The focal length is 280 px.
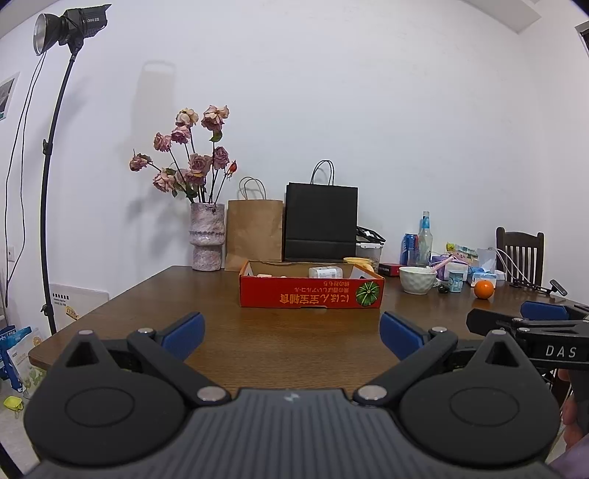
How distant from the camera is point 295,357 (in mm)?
375

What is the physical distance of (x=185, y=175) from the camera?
0.823 metres

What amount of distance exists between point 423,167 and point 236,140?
0.803m

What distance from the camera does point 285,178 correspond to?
104.0cm

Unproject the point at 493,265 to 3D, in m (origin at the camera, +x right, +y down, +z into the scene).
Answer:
(0.729, 0.069, 0.807)

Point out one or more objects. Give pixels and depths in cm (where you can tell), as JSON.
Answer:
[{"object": "red cardboard box", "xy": [311, 289], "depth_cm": 58.9}, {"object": "orange", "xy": [483, 289], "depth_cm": 66.2}, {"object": "wooden table", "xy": [221, 302], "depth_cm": 60.7}, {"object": "white bowl", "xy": [418, 280], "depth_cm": 72.3}, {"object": "small white bottle", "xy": [325, 273]}]

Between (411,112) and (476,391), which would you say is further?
(411,112)

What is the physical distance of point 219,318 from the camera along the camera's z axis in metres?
0.508

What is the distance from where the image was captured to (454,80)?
3.451 ft

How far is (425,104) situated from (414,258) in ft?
2.359

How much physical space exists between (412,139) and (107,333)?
1249 mm

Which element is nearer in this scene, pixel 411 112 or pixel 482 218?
pixel 411 112

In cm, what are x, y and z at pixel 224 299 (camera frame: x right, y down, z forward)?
(-16.7, 12.6, 63.3)

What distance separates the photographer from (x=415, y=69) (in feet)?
3.390

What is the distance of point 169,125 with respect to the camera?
3.209ft

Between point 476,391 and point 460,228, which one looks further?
point 460,228

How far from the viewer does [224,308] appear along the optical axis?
1.872 feet

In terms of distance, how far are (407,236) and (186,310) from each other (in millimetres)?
892
